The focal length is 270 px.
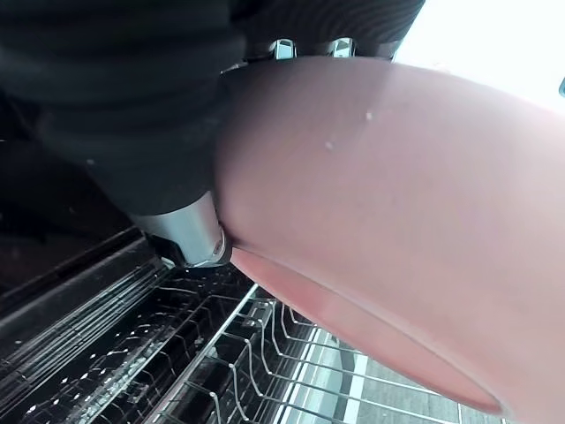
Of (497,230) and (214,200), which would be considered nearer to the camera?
(497,230)

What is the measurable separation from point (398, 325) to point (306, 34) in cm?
8.3

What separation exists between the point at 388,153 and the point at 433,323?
0.049 meters

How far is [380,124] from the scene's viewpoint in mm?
63

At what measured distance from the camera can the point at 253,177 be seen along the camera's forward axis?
7.7 centimetres

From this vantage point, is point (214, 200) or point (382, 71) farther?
point (214, 200)

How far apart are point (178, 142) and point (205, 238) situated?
0.036 m

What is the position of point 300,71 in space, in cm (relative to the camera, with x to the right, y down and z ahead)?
(0.6, -3.6, 6.5)

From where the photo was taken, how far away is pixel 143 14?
0.121 ft

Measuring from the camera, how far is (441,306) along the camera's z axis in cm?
7.1

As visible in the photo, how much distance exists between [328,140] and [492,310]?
5.9cm

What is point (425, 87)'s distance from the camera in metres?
0.060

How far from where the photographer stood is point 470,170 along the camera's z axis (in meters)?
0.061

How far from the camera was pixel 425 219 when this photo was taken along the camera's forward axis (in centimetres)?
6.5

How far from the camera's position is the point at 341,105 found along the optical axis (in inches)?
2.53

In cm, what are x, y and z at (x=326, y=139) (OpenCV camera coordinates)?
(1.3, -2.1, 6.7)

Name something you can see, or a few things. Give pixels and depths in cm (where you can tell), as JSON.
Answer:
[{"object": "dishwasher rack", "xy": [247, 371]}, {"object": "pink cup", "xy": [397, 202], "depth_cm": 6.6}]
